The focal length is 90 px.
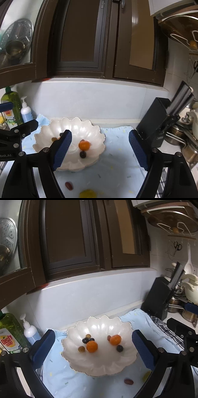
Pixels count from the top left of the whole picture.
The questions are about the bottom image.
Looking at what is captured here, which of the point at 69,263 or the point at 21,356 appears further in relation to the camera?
the point at 69,263

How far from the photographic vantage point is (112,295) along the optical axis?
0.46m

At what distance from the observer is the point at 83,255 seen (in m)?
0.47

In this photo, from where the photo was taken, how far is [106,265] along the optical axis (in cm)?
46.0

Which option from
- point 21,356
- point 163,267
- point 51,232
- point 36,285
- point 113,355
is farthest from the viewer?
point 163,267

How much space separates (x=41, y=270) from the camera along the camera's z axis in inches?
11.01

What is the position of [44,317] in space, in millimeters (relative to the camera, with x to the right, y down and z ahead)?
(-230, 77, 340)

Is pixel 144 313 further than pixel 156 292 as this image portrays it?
Yes

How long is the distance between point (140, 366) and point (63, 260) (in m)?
0.58

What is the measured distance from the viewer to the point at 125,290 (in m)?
0.49

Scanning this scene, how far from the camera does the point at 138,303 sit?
0.56 metres

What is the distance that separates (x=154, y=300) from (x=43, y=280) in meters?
0.54

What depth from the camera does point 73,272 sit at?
44.5 cm

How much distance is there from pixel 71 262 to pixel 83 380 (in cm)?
52.7

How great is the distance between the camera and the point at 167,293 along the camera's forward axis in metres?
0.36

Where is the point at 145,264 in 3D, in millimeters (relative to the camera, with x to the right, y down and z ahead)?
(338, -253, 585)

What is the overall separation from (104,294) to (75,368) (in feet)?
1.08
